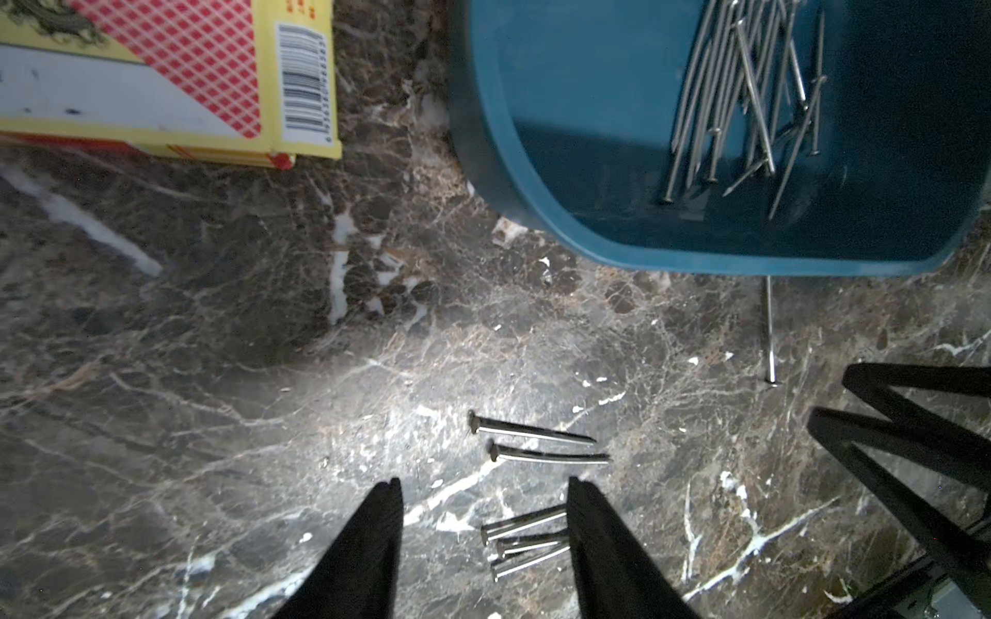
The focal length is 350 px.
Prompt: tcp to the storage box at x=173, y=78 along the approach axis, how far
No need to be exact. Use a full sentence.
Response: The along-axis distance from the fingertips to the storage box at x=173, y=78 works out to 0.04 meters.

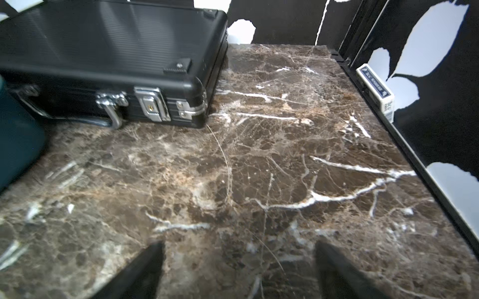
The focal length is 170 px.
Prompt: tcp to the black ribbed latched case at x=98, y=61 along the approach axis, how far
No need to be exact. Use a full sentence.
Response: The along-axis distance from the fingertips to the black ribbed latched case at x=98, y=61 works out to 0.14 meters.

